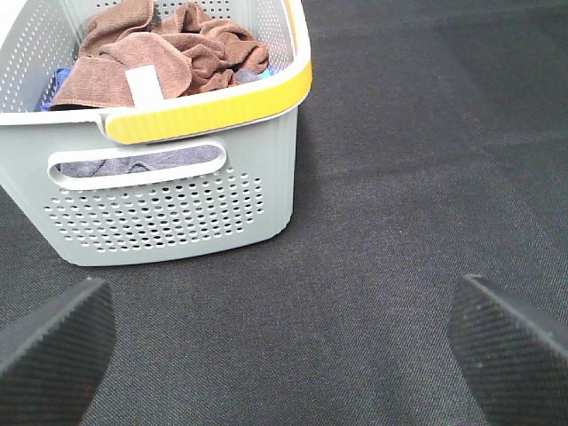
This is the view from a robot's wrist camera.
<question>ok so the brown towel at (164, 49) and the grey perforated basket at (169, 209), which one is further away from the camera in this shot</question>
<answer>the brown towel</answer>
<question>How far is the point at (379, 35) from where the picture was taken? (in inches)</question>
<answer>26.7 in</answer>
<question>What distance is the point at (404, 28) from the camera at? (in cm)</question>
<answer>69.0 cm</answer>
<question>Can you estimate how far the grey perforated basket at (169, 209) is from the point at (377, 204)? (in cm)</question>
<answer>22.1 cm</answer>
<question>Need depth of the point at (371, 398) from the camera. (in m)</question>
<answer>0.341 m</answer>
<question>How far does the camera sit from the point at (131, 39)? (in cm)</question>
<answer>44.0 cm</answer>
